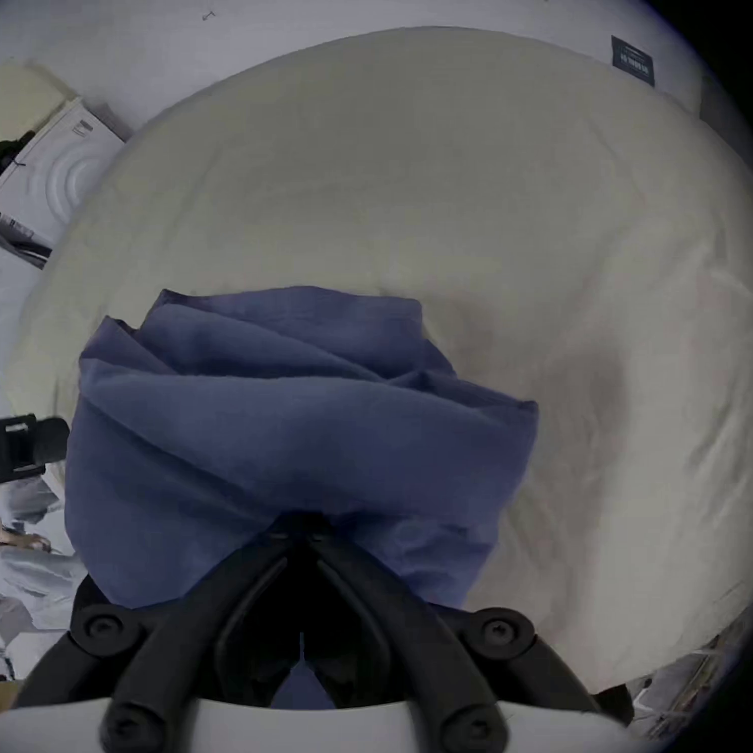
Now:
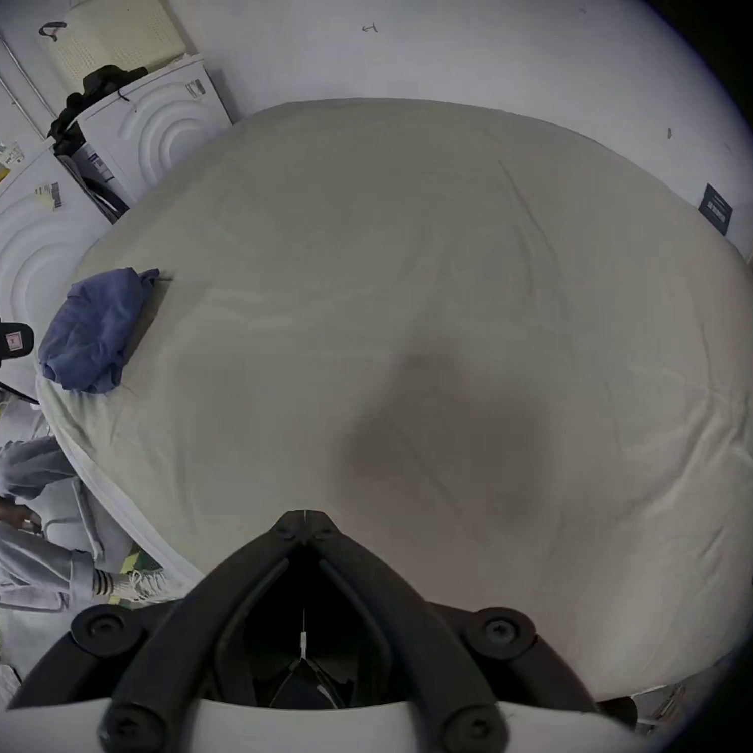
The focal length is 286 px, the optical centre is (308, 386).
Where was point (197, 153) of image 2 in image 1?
[95, 186]
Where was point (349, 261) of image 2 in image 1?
[140, 237]
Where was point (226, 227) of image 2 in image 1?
[90, 247]
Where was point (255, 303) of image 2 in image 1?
[91, 299]
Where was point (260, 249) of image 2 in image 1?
[100, 256]
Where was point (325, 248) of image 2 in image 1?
[130, 234]
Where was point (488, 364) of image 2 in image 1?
[211, 267]
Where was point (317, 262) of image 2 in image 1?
[124, 248]
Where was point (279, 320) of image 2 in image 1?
[99, 305]
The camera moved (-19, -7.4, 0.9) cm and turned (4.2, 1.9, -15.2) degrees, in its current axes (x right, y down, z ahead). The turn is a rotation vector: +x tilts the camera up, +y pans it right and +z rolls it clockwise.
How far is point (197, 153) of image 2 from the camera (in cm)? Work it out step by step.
Match in image 1: (95, 186)
Lens distortion: too large to triangulate
Depth ≈ 60.9 cm
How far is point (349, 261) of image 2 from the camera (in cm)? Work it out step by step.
Match in image 1: (140, 237)
Lens distortion: too large to triangulate
Depth ≈ 25.8 cm
